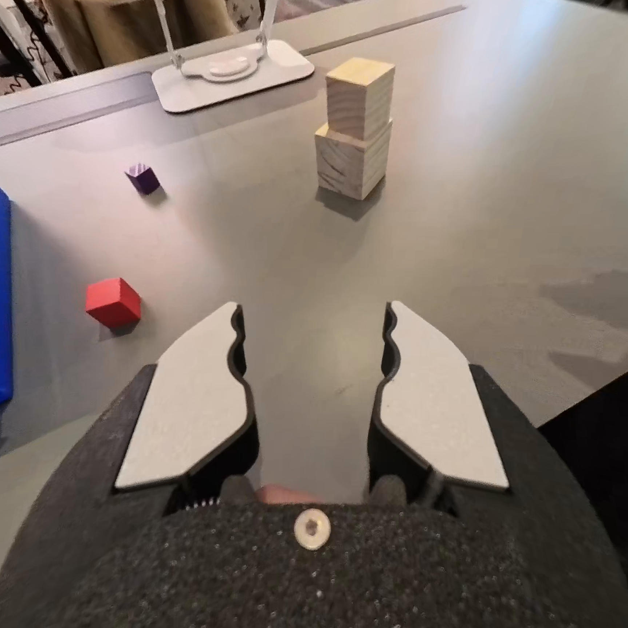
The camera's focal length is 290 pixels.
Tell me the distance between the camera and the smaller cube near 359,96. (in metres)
about 0.225m
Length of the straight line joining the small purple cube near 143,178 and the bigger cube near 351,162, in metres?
about 0.213m
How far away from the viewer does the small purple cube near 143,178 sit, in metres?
about 0.310m
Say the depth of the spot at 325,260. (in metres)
about 0.248m
